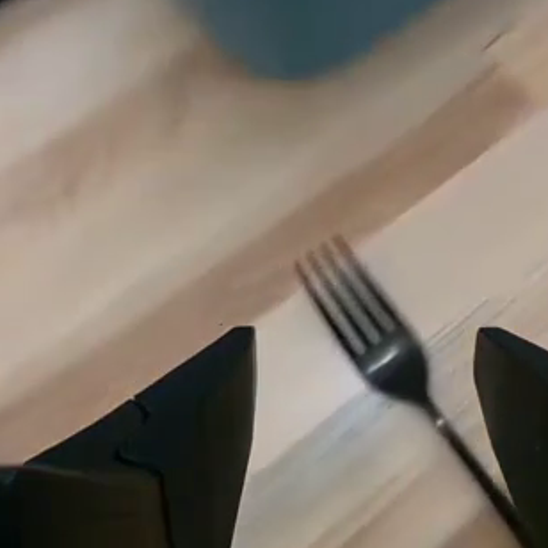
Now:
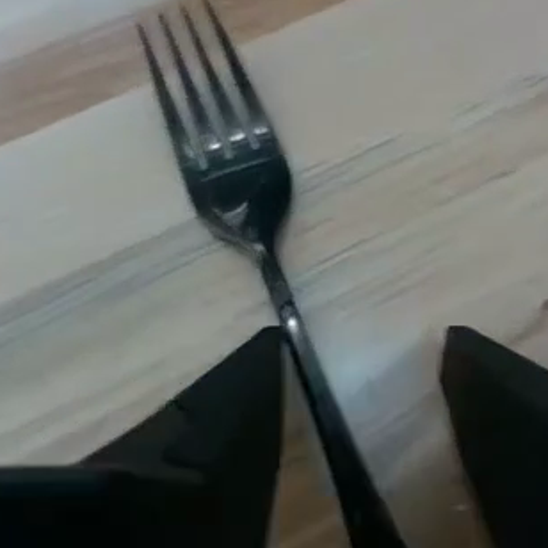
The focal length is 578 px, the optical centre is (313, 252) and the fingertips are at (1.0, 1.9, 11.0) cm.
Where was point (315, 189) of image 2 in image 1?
[450, 344]
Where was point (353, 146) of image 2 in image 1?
[465, 308]
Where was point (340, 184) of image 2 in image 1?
[465, 336]
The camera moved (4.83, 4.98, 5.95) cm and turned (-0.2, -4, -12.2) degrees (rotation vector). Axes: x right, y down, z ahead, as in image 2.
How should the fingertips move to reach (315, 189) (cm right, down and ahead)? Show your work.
Same point in image 1: (450, 344)
Lens distortion: small
Corrected for the turn = (450, 344) rotated by (0.2, 4, 12.2) degrees = (470, 375)
Parallax in y = 375 - 189 = 186 px
Pixels from centre = 375 - 252 = 123 px
Depth = (focal length * move down - pixels from centre * move ahead) / parallax = (578 * 4.98 - 123 * 5.95) / 186 = (2878.44 - 731.85) / 186 = 2146.59 / 186 = 11.5 cm
Right of the camera = (x - centre x) * depth / focal length = (315 - 313) * 11.5 / 578 = 0.0 cm
Down from the camera = (y - centre y) * depth / focal length = (189 - 252) * 11.5 / 578 = -1.3 cm
From the fingertips = (right, down, depth) - fingertips = (0.0, -1.3, 11.5) - (1.0, 1.9, 11.0) = (-1.0, -3.2, 0.5) cm
Would the fingertips close on that exact spot? no
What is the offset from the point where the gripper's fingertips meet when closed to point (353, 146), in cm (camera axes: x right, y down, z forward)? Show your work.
Same point in image 1: (465, 308)
Lens distortion: small
Corrected for the turn = (465, 308) rotated by (0.2, 4, 12.2) degrees = (493, 343)
Parallax in y = 343 - 146 = 197 px
Pixels from centre = 343 - 252 = 91 px
Depth = (focal length * move down - pixels from centre * move ahead) / parallax = (578 * 4.98 - 91 * 5.95) / 197 = (2878.44 - 541.45) / 197 = 2336.99 / 197 = 11.9 cm
Right of the camera = (x - centre x) * depth / focal length = (353 - 313) * 11.9 / 578 = 0.8 cm
Down from the camera = (y - centre y) * depth / focal length = (146 - 252) * 11.9 / 578 = -2.2 cm
From the fingertips = (right, down, depth) - fingertips = (0.8, -2.2, 11.9) - (1.0, 1.9, 11.0) = (-0.2, -4.1, 0.9) cm
Would the fingertips close on that exact spot? no
